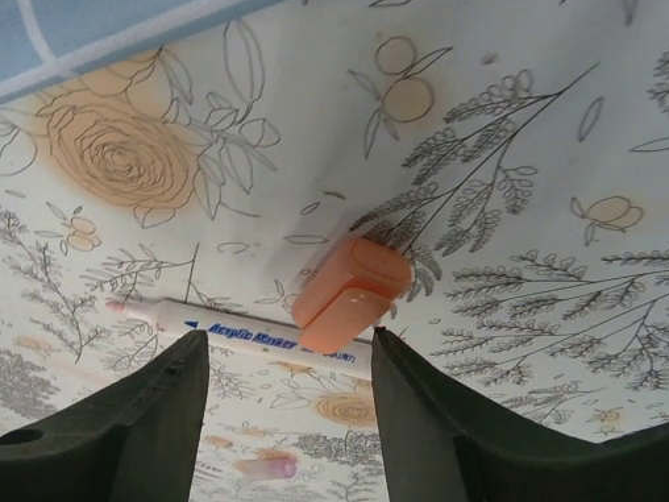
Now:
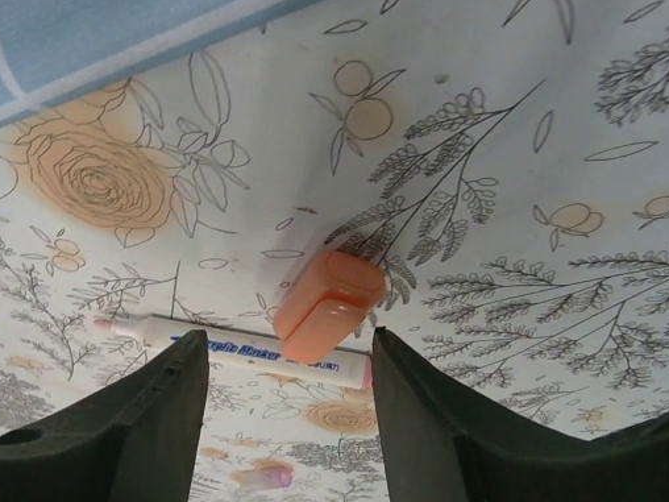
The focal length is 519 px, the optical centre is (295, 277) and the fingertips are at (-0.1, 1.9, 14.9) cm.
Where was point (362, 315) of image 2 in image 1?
[386, 305]
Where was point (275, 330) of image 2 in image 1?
[294, 318]
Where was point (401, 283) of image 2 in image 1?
[425, 274]
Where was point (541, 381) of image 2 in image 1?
[560, 380]
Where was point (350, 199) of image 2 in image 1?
[380, 184]
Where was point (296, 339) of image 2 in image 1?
[315, 328]
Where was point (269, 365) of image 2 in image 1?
[283, 354]
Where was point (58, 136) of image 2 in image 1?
[81, 108]
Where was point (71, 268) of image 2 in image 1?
[86, 247]
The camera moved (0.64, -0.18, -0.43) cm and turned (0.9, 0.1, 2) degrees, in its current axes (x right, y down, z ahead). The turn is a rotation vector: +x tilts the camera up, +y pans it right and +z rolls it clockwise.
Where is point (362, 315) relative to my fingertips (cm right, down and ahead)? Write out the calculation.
Match in image 1: (386, 305)
Lens distortion: small
Without the rotation = (386, 305) rotated by (-0.9, -0.1, -2) degrees = (386, 310)
Shift in x = 386 - 362 = 24 px
Pixels from centre = 386 - 295 = 91 px
Depth = (focal length * move right - pixels from centre * move ahead) / shift = (519 * 0.64 - 91 * (-0.43)) / 24 = (332.16 - (-39.13)) / 24 = 371.29 / 24 = 15.5 cm
Right of the camera = (x - centre x) * depth / focal length = (362 - 295) * 15.5 / 519 = 2.0 cm
Down from the camera = (y - centre y) * depth / focal length = (315 - 277) * 15.5 / 519 = 1.1 cm
Offset = (right, down, depth) - fingertips = (2.0, 1.1, 15.5) - (-0.1, 1.9, 14.9) = (2.1, -0.8, 0.6) cm
Would closing now pinch that exact spot? maybe
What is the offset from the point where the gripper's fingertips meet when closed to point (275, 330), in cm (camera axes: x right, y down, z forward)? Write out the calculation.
Match in image 1: (294, 318)
Lens distortion: small
Without the rotation = (294, 318) rotated by (-0.9, -0.1, -2) degrees = (295, 326)
Shift in x = 295 - 275 = 20 px
Pixels from centre = 295 - 295 = 0 px
Depth = (focal length * move right - pixels from centre * move ahead) / shift = (519 * 0.64 - 0 * (-0.43)) / 20 = (332.16 - 0) / 20 = 332.16 / 20 = 16.6 cm
Right of the camera = (x - centre x) * depth / focal length = (275 - 295) * 16.6 / 519 = -0.6 cm
Down from the camera = (y - centre y) * depth / focal length = (330 - 277) * 16.6 / 519 = 1.7 cm
Offset = (right, down, depth) - fingertips = (-0.6, 1.7, 16.6) - (-0.1, 1.9, 14.9) = (-0.5, -0.2, 1.7) cm
Would closing now pinch that exact spot? maybe
